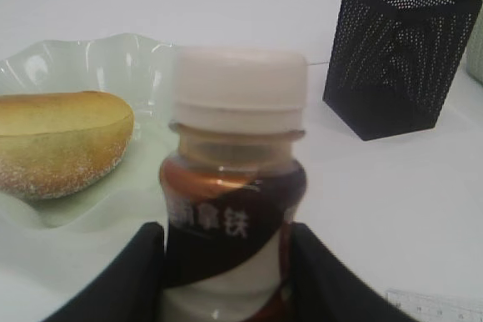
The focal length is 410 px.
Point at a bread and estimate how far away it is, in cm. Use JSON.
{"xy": [39, 146], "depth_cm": 23.7}
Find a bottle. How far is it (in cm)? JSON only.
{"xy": [234, 180], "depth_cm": 8.7}
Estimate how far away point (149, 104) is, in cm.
36.2
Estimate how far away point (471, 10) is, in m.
0.29
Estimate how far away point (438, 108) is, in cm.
34.4
